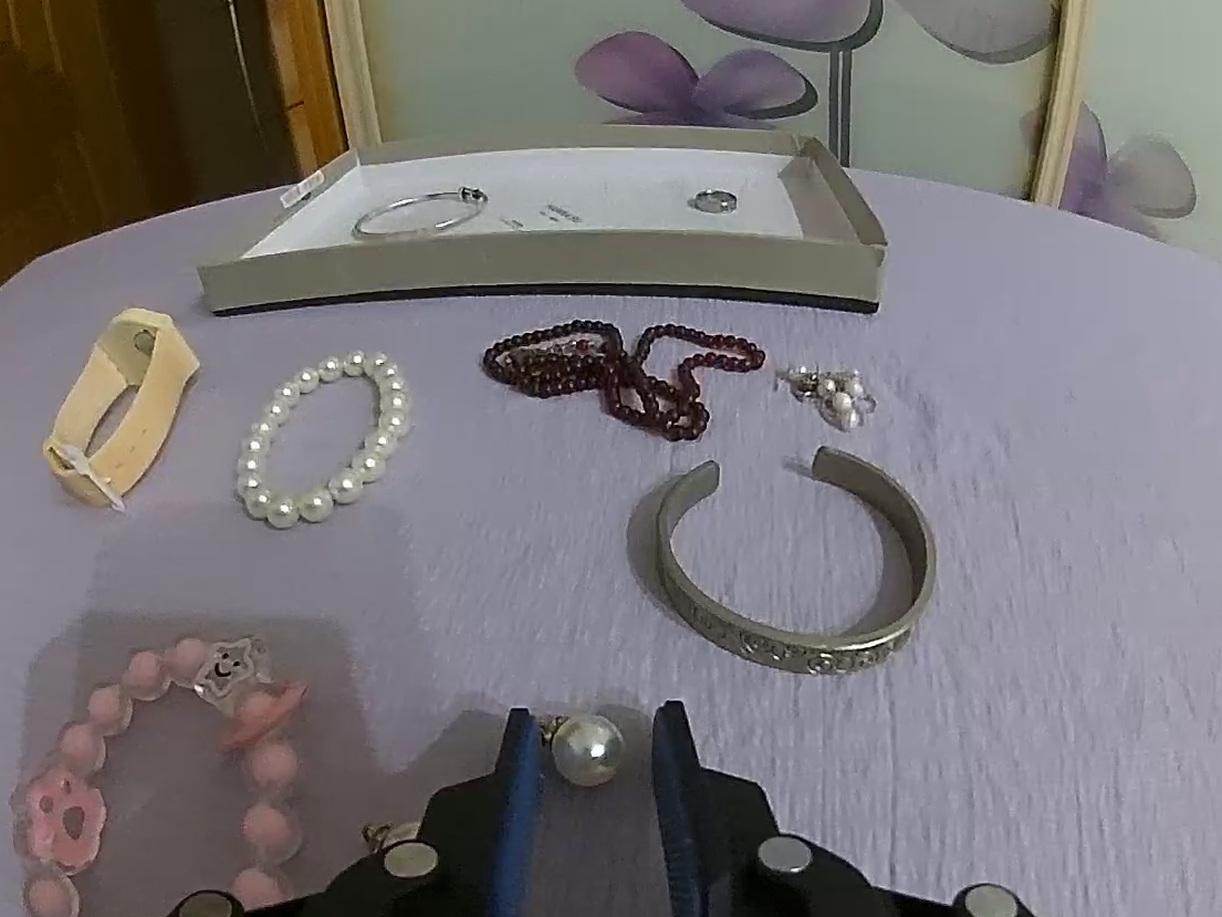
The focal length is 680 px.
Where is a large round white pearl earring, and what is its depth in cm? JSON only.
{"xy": [587, 749], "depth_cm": 11.9}
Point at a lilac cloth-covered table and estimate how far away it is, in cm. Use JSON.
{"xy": [1096, 725], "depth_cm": 12.2}
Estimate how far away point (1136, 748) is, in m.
0.116
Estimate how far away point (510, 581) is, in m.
0.158
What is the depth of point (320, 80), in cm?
60.0
